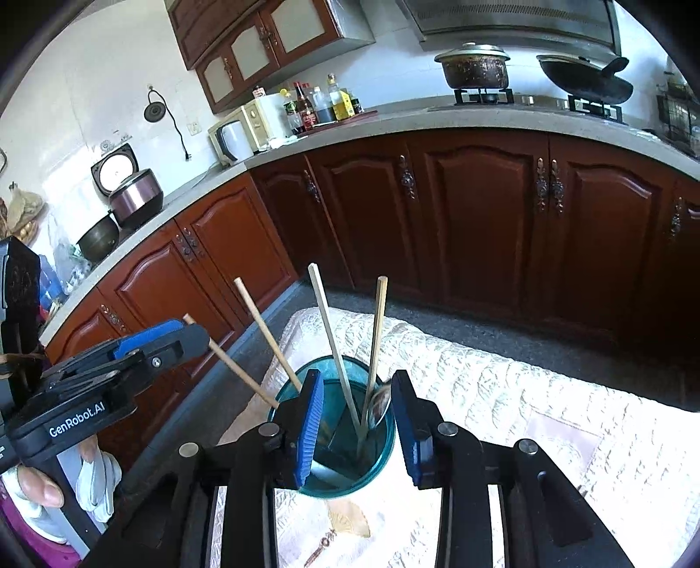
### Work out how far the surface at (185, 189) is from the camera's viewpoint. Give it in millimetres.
1092

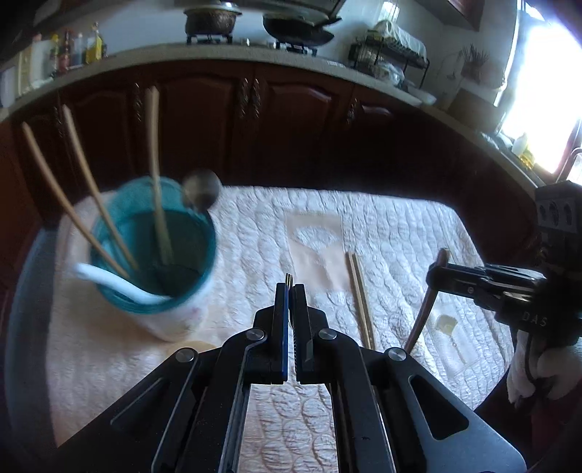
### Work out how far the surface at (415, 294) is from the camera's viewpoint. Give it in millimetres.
335

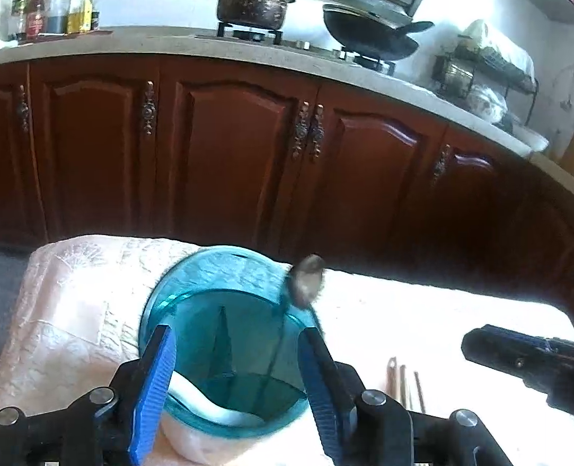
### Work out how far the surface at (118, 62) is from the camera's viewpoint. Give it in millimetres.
665

